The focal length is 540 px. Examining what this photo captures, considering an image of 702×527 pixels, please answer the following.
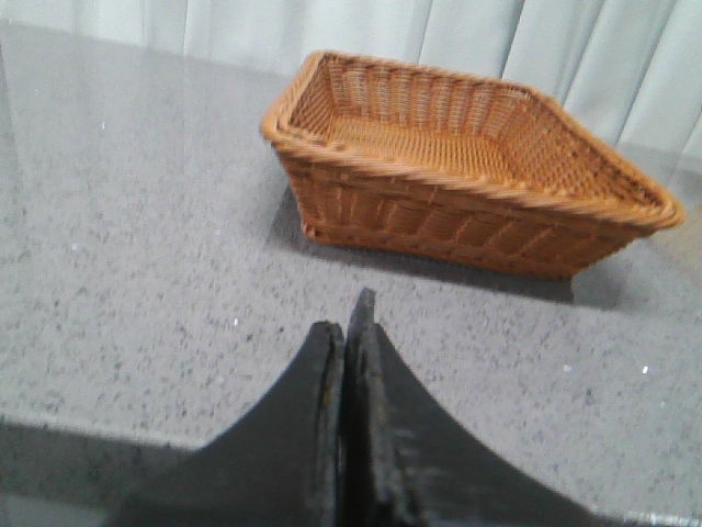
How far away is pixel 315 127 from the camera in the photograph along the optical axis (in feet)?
1.433

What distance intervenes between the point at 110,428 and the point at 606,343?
0.240 metres

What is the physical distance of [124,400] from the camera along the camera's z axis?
19.5cm

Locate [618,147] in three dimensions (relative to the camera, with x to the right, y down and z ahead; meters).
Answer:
(0.362, -0.124, 0.738)

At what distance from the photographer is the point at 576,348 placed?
0.909ft

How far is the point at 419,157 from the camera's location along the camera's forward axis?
0.498 meters

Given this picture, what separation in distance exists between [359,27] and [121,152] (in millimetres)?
429

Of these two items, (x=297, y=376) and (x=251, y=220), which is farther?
(x=251, y=220)

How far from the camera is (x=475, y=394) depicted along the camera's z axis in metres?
0.231

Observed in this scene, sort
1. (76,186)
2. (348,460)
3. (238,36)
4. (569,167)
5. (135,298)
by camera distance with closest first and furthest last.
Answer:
1. (348,460)
2. (135,298)
3. (76,186)
4. (569,167)
5. (238,36)

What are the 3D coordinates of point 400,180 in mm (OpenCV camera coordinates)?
(25, -30, 275)

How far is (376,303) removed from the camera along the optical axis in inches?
11.06

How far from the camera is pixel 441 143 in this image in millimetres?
551

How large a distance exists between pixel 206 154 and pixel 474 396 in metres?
0.296

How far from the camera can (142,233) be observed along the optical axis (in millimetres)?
302

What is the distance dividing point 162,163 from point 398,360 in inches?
13.35

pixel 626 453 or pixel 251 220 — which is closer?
pixel 626 453
